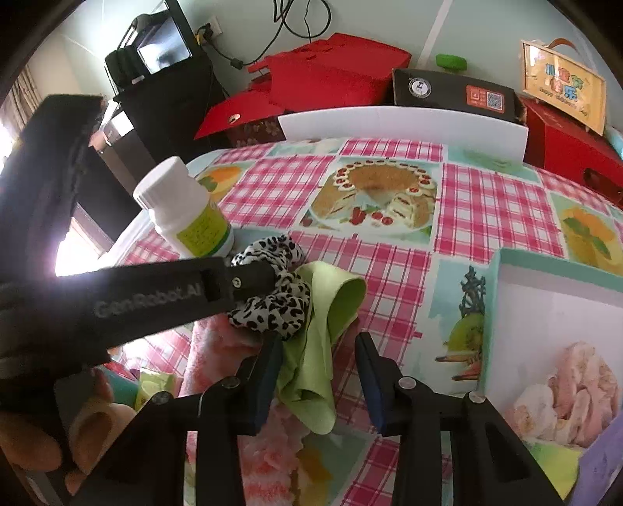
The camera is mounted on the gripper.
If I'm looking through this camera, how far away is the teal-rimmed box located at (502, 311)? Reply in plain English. The teal-rimmed box located at (502, 311) sits about 11.3cm away.
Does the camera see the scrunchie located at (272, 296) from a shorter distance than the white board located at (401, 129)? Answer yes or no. yes
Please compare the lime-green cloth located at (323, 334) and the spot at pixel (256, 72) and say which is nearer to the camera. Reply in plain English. The lime-green cloth located at (323, 334) is in front.
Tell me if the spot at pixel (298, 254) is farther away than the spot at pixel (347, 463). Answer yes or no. yes
